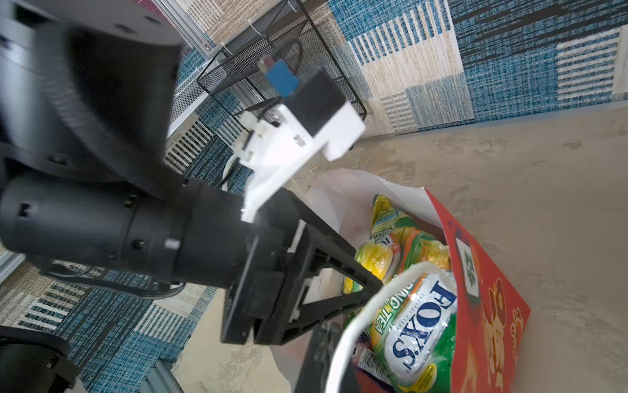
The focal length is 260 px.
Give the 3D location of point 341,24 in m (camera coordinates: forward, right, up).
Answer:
(0.557, 0.061, 0.351)

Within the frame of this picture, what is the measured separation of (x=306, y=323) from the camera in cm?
16.4

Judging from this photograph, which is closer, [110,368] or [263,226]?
[263,226]

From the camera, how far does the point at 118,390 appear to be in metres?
0.68

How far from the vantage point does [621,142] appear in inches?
14.16

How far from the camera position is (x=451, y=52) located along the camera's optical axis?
0.49 meters

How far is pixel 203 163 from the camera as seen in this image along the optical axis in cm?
80.9

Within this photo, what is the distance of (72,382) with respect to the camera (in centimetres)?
28.7

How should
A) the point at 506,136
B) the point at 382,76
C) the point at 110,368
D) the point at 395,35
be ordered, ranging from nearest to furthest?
the point at 506,136
the point at 395,35
the point at 382,76
the point at 110,368

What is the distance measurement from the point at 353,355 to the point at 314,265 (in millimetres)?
151

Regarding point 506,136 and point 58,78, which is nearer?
point 58,78

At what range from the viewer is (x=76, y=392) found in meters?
0.29

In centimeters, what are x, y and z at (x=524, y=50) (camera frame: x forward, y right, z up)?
(43.3, 37.0, 23.9)

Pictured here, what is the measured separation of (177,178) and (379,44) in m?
0.55

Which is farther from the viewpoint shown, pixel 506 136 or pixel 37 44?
pixel 506 136

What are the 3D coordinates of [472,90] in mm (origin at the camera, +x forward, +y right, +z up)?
(525, 334, 209)

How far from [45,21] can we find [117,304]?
0.77 m

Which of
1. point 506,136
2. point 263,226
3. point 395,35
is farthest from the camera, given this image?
point 395,35

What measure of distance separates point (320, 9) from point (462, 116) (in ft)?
1.27

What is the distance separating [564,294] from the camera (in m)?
0.30

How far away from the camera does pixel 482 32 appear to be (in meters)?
0.44

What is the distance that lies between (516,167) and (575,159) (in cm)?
7.5

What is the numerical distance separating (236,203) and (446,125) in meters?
0.61
